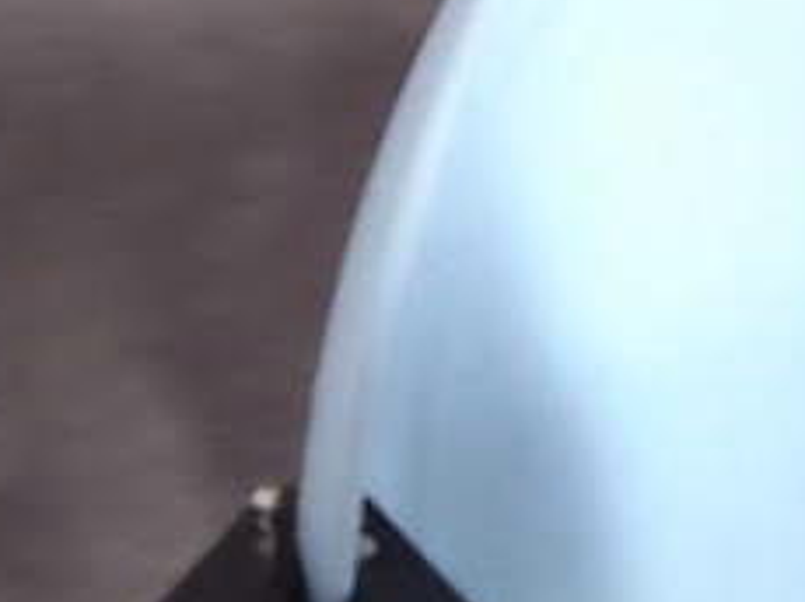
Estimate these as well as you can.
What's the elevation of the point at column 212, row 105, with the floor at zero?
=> Its height is 0.0 cm.
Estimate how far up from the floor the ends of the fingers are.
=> The tips are 12.1 cm up.
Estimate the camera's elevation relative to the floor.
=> The camera is at 25.5 cm.
